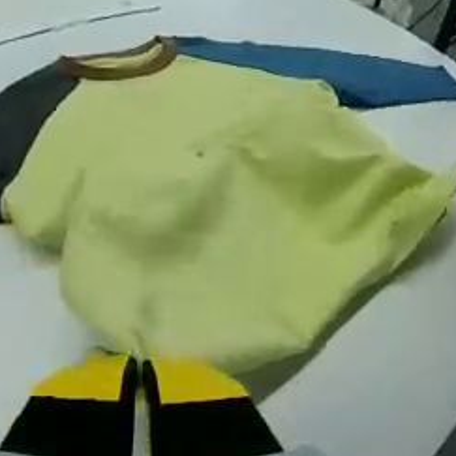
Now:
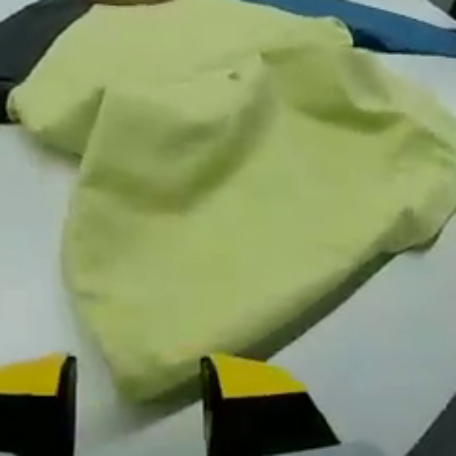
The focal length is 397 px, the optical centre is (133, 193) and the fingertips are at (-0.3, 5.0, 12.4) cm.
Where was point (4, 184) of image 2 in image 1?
[2, 287]
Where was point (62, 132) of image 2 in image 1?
[56, 230]
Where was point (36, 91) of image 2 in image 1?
[28, 187]
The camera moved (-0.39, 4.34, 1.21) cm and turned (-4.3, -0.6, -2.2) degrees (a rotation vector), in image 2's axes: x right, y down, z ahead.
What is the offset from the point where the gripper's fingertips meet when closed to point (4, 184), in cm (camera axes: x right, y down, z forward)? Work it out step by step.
Same point in image 1: (2, 287)
Lens distortion: too large to triangulate
Depth by eye ≈ 21.8 cm
Right of the camera ≈ -7.4 cm
Down from the camera ≈ -0.5 cm
Offset = (right, down, depth) - fingertips = (-7.4, -0.5, 21.8) - (-0.3, 5.0, 12.4) = (-7.1, -5.5, 9.4) cm
Is that point where the fingertips would close? no
